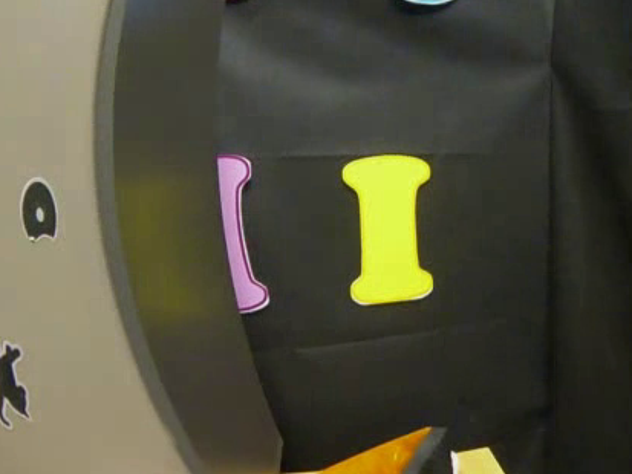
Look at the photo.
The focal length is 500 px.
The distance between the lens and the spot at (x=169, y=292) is 463 millimeters.
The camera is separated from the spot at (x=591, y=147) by 782 millimeters.
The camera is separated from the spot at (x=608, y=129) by 719 millimeters.
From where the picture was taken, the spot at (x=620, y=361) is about 750 millimeters away.
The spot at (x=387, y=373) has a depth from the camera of 974 millimeters.
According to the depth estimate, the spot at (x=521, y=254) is 945 millimeters from the camera.
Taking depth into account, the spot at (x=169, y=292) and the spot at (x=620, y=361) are 774 millimeters apart.
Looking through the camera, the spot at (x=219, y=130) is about 860 millimeters away.
